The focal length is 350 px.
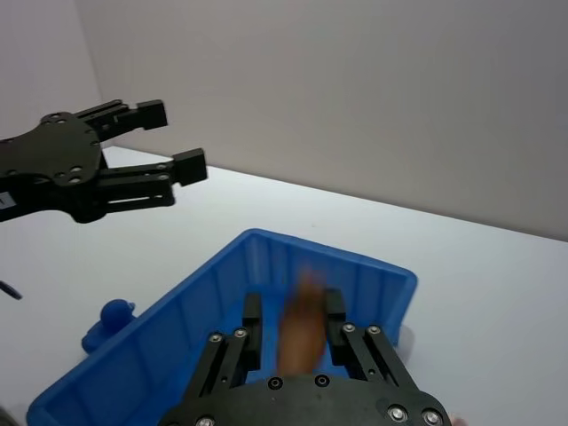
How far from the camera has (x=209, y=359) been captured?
0.125m

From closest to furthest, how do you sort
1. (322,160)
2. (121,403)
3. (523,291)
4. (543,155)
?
1. (121,403)
2. (523,291)
3. (543,155)
4. (322,160)

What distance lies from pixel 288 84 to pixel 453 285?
38.5 cm

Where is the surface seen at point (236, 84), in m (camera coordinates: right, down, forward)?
(-0.082, -0.228, 0.618)

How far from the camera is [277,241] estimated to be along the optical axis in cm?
35.7

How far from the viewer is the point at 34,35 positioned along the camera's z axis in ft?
2.207

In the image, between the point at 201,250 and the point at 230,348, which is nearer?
the point at 230,348

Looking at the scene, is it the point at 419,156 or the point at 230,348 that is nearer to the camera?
the point at 230,348

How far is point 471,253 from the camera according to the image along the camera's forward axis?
44.0cm

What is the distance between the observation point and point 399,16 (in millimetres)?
446

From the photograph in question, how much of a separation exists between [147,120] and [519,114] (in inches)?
16.98

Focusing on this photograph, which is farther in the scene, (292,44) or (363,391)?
(292,44)

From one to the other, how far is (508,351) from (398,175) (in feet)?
0.968

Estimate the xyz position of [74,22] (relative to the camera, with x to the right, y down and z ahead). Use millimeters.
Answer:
(-436, -399, 724)

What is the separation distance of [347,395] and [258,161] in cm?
59.6

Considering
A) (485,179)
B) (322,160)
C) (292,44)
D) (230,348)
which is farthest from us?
(322,160)

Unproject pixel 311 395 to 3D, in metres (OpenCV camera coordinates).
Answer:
(0.008, 0.052, 0.100)

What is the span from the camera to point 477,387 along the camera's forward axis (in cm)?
28.4

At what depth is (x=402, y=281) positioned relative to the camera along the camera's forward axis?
0.301 metres

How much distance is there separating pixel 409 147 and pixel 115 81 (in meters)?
0.651

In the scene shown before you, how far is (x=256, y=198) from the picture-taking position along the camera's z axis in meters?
0.596

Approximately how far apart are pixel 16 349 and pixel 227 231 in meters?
0.271

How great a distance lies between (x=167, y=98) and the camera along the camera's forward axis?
0.717 m
